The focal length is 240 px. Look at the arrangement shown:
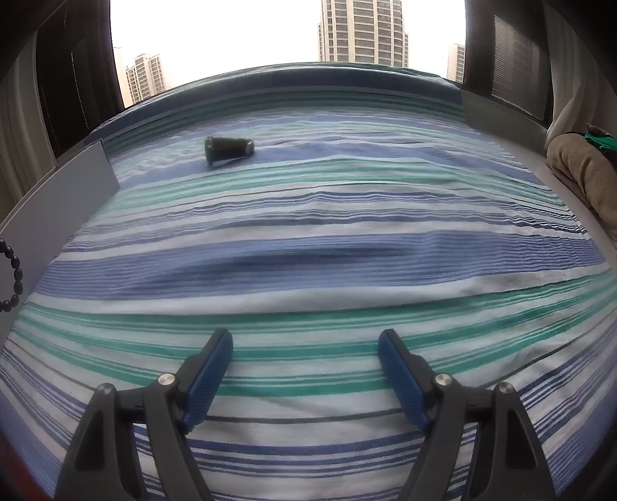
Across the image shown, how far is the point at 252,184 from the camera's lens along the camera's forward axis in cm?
24.0

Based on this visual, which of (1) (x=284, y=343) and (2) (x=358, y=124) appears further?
(2) (x=358, y=124)

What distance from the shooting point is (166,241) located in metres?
0.19

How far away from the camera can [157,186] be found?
27.0 centimetres

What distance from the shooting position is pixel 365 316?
13.0cm

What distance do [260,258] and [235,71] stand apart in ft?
2.33

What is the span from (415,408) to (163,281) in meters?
0.17

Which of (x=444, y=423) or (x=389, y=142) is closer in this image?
(x=444, y=423)

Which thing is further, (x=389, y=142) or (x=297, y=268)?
(x=389, y=142)

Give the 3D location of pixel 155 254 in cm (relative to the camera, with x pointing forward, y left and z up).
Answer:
(17.6, 12.8, 0.9)

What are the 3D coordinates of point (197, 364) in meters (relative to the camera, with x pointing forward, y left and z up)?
(0.079, 0.041, -0.038)

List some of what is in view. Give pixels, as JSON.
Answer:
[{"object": "box wall", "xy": [58, 204]}]

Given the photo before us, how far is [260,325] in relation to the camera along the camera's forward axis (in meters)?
0.13

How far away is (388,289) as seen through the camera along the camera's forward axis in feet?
0.46

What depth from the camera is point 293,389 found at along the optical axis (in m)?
0.10

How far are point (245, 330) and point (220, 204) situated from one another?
141 millimetres

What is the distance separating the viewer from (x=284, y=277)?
0.500 feet

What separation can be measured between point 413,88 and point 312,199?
57.7cm
